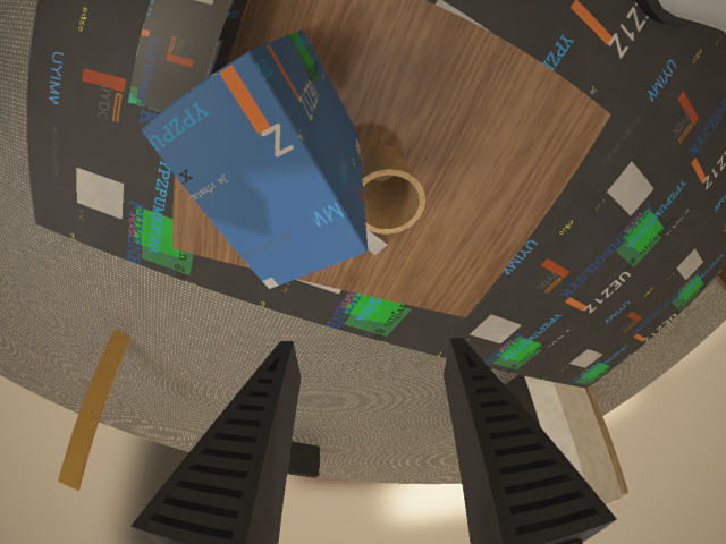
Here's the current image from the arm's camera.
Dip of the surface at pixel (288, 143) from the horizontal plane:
0 degrees
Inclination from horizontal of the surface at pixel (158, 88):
0 degrees
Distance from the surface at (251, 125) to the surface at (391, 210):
16.3 centimetres
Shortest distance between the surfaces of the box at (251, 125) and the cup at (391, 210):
0.4 centimetres
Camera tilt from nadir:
42 degrees
